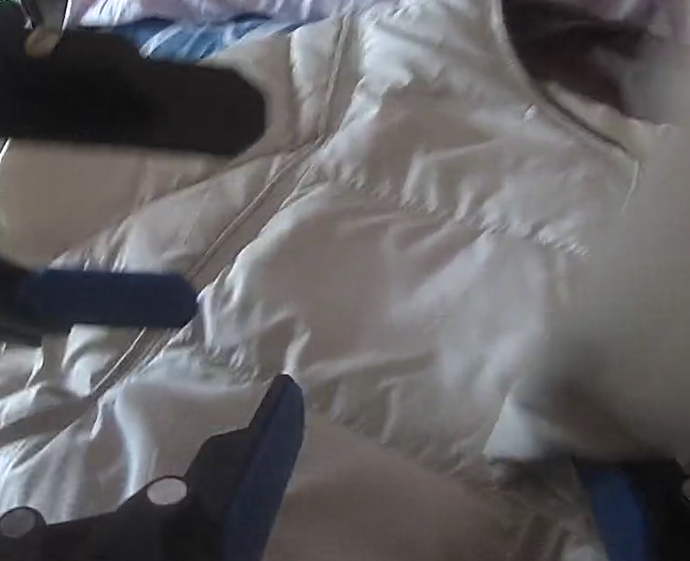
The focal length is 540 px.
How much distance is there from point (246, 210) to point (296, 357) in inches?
3.18

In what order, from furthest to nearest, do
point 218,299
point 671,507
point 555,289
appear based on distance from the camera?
point 218,299 > point 555,289 > point 671,507

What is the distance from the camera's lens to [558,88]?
231mm

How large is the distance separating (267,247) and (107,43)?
135 mm

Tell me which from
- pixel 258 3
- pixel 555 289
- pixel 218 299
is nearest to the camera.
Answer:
pixel 555 289

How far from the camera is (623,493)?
77mm

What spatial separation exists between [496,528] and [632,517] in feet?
0.207

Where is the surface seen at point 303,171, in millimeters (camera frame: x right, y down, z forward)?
(-19, -48, 240)

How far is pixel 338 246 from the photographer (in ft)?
0.668

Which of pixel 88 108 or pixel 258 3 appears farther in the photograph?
pixel 258 3

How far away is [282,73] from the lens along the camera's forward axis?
0.960 ft

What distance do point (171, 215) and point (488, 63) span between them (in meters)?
0.164

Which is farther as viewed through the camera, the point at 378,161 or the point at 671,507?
the point at 378,161

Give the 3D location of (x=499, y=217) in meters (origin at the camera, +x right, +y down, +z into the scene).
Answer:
(0.059, -0.024, 0.200)

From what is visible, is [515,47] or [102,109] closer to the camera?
[102,109]

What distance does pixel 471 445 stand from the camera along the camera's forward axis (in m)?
0.145

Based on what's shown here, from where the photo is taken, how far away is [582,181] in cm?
20.2

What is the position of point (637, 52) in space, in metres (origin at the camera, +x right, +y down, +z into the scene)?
(0.139, -0.111, 0.219)

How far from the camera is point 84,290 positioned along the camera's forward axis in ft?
0.513

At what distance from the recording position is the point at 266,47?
31.4 cm

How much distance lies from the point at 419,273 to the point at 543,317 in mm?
47

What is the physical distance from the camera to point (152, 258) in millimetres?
214
